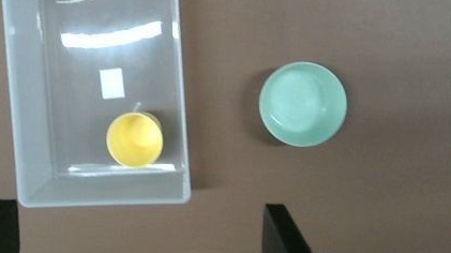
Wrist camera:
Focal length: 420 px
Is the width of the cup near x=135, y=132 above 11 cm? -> No.
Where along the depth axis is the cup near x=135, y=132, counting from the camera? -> The depth is 61.9 cm.
